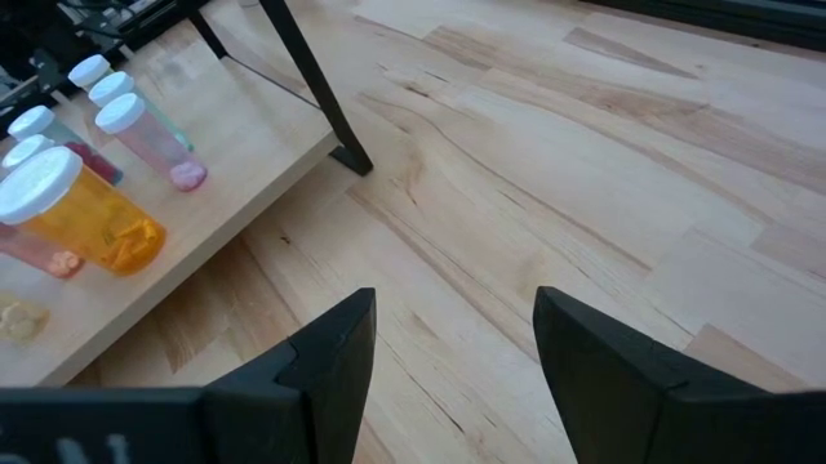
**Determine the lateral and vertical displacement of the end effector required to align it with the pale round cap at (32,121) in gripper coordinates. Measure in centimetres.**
left: 25.6 centimetres / up: 2.9 centimetres

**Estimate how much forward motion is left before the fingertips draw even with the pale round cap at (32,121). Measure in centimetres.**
18.0 centimetres

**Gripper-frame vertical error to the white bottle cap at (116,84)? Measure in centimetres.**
up: 5.2 centimetres

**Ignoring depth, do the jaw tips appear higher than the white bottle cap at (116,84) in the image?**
nope

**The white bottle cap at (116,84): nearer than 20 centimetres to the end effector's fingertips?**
nope

